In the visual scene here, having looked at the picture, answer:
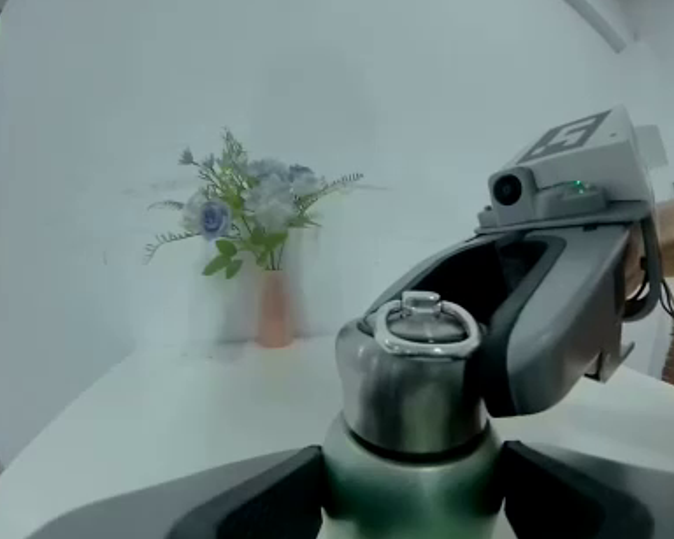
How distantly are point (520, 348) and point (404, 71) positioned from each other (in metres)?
0.650

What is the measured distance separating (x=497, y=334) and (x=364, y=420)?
0.052m

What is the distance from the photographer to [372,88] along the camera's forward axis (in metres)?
0.502

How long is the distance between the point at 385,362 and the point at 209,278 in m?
0.462

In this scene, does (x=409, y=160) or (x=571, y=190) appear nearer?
(x=571, y=190)

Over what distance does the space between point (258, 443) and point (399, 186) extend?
0.487m

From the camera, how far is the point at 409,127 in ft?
1.702

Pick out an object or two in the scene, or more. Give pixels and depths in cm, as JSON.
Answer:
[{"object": "lid", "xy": [406, 373], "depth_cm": 6.9}]

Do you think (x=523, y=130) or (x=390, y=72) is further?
(x=523, y=130)

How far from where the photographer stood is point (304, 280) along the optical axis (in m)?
0.500

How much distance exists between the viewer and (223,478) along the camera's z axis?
0.070m

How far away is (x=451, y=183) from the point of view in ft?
1.771

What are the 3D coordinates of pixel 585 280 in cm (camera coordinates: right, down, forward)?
(7.2, 0.0, 5.7)

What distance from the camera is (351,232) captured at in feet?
1.674

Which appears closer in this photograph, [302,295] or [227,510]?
[227,510]

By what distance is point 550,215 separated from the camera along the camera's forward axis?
10.8cm

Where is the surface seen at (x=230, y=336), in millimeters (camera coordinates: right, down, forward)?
(-196, 115, 476)

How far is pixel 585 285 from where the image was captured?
0.182 feet
